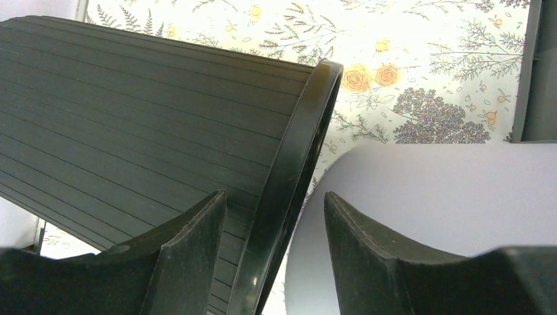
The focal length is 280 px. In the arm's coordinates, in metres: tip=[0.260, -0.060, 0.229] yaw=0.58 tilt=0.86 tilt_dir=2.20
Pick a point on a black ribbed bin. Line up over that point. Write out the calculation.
Black ribbed bin: at (131, 118)
Going straight down, the gripper lands at: (275, 196)
Offset right in the picture ≈ -0.100 m
Offset up in the picture ≈ 0.046 m
Picture right, in the arm's axes = (cos(yaw), sin(yaw)) = (cos(0.58), sin(0.58)) = (0.836, 0.548)
Picture up, in the arm's axes = (-sin(yaw), cos(yaw)) = (-0.548, 0.836)
Move = offset right · picture right + offset up · picture up = -0.100 · (0.836, 0.548) + 0.046 · (-0.548, 0.836) = (-0.109, -0.016) m
Target = tip + move = (0.260, -0.060) + (-0.109, -0.016) = (0.151, -0.076) m
Distance to move = √((-0.109)² + (-0.016)²) = 0.110 m
Lined up already (within 0.02 m)? 0.110 ≥ 0.02, so no
